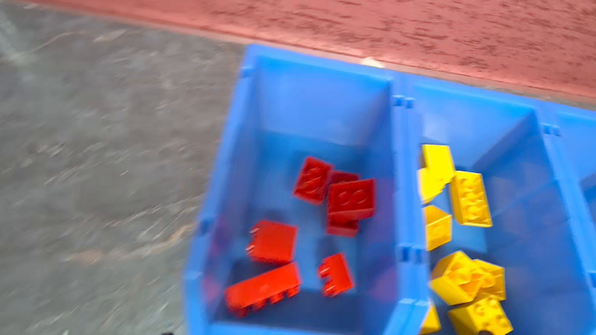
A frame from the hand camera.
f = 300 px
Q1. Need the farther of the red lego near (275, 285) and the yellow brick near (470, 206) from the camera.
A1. yellow brick

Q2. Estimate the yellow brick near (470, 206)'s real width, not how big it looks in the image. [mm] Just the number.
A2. 41

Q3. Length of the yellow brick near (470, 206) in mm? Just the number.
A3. 62

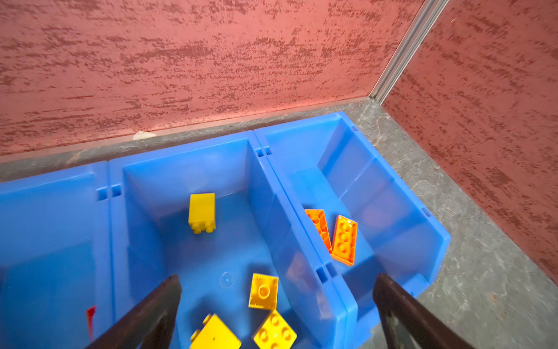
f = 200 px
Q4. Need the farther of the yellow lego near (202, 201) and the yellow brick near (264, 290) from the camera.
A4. yellow lego

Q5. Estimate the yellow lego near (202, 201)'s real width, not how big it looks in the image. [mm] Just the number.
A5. 33

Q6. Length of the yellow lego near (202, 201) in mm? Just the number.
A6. 47

